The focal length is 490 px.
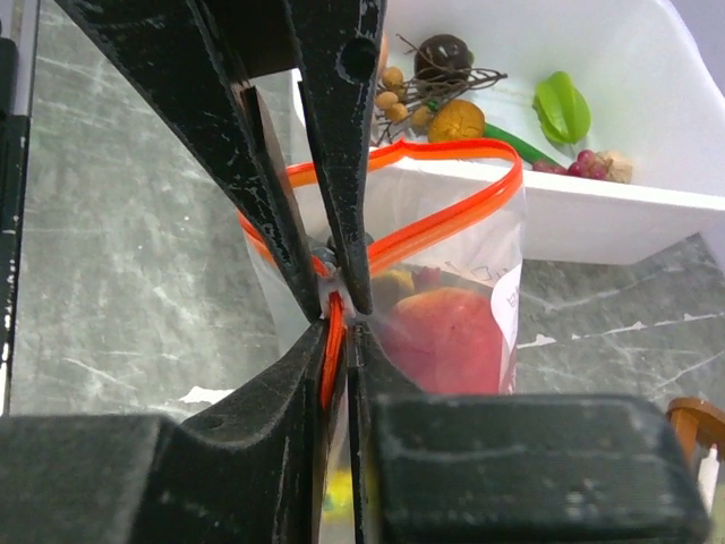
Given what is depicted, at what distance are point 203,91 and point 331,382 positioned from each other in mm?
72

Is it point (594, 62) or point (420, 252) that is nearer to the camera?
point (420, 252)

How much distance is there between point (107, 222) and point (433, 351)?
0.32 metres

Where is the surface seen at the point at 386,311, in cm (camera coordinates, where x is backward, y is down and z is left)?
(-17.1, 1.4, -0.8)

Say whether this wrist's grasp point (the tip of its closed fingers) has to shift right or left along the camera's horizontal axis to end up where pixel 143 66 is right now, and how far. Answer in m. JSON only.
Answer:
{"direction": "left", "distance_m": 0.032}

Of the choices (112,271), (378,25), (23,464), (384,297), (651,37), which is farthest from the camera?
(651,37)

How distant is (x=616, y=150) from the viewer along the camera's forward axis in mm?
567

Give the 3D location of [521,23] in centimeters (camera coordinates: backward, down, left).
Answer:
(-55.0, -28.0, -17.9)

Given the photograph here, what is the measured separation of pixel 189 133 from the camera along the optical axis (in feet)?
0.33

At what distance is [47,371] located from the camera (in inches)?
12.73

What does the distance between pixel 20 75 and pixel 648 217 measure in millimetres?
549

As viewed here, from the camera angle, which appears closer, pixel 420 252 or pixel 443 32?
pixel 420 252

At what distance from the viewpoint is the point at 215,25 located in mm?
94

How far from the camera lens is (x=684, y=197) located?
0.37 m

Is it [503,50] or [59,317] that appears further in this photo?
[503,50]

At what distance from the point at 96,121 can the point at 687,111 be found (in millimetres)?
563

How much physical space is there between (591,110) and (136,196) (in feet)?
1.73

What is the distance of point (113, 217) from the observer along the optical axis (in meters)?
0.39

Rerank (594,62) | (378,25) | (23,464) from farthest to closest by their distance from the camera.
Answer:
(594,62)
(378,25)
(23,464)

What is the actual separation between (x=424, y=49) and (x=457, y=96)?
0.06 m

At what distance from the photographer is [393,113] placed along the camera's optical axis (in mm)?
491

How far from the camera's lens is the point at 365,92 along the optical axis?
0.335 feet

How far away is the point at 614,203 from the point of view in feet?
1.20

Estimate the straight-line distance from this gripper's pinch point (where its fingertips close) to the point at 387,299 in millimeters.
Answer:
29

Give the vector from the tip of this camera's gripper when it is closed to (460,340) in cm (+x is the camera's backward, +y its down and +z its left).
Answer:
(-2.9, 0.7, -4.2)

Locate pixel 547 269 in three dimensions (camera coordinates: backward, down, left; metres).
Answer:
(-0.497, -0.003, -0.187)

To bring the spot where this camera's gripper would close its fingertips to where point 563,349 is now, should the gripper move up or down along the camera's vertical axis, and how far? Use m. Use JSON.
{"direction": "down", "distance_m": 0.054}
